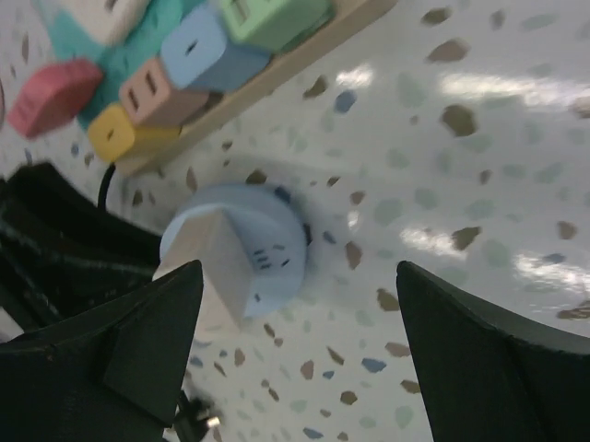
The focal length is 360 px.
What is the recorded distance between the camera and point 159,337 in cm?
10.5

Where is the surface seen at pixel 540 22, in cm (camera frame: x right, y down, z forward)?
(12.0, -10.2, 18.0)

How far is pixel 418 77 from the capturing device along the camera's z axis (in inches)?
8.30

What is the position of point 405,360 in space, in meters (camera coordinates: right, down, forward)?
(0.075, 0.097, 0.262)

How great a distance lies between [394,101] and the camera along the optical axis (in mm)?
220

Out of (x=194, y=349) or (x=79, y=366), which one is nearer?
(x=79, y=366)

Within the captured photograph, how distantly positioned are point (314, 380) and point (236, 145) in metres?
0.204

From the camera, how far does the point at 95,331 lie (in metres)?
0.077

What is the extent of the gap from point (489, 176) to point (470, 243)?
0.042m

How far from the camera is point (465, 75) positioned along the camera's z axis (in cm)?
20.0

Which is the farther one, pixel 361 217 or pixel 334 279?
pixel 334 279

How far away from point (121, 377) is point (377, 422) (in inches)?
10.17

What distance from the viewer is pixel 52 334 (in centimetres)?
7.5

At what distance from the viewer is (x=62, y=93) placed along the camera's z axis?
24.2cm

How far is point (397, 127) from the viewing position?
223 mm

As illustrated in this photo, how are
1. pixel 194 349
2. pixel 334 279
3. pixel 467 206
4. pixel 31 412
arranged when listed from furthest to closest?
pixel 194 349 → pixel 334 279 → pixel 467 206 → pixel 31 412

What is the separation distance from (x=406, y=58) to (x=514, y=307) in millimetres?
163

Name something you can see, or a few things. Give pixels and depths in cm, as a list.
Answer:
- yellow plug [116, 135]: 23.1 cm
- socket [313, 51]: 21.9 cm
